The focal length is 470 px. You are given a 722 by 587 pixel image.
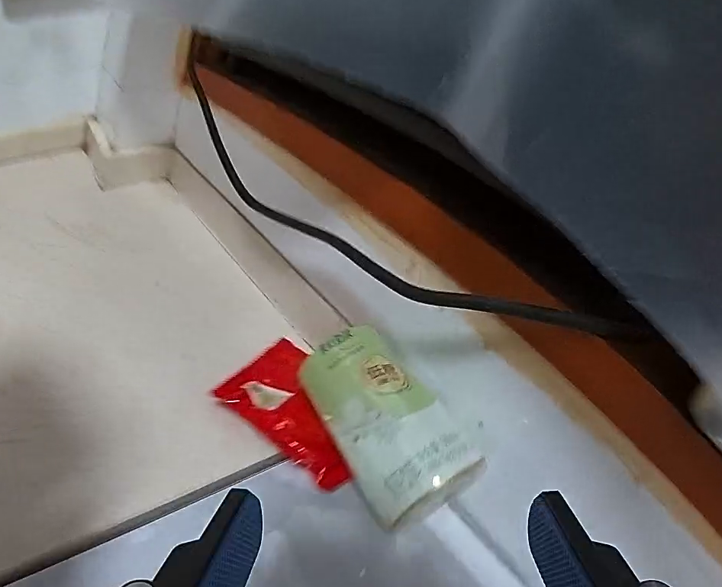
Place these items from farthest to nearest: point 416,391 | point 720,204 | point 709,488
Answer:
1. point 416,391
2. point 709,488
3. point 720,204

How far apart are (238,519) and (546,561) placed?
0.234ft

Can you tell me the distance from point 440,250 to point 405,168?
0.212 ft

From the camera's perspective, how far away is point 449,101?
0.212m

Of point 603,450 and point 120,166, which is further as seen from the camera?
point 120,166

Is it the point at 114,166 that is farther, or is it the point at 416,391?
the point at 114,166

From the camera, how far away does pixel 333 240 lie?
318 mm

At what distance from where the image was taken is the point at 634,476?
0.198 meters

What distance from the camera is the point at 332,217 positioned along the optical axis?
34.0cm

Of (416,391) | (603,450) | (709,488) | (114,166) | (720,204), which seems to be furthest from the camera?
(114,166)

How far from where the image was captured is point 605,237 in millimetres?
166

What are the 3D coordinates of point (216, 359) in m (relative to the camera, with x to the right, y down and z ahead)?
(-0.107, 0.046, 0.337)

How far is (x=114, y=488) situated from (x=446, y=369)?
21.4 centimetres

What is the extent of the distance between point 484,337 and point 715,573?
0.614 ft

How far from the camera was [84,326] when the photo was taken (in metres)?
0.328

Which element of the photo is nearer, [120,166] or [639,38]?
[639,38]

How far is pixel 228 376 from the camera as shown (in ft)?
1.073

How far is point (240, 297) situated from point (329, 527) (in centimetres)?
21.6

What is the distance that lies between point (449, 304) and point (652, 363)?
109 millimetres

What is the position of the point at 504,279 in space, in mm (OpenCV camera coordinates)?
(77, -9, 249)

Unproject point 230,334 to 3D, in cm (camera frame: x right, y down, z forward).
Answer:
(-10.2, 3.0, 36.3)

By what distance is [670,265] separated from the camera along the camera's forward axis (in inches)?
5.83

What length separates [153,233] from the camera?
0.449m
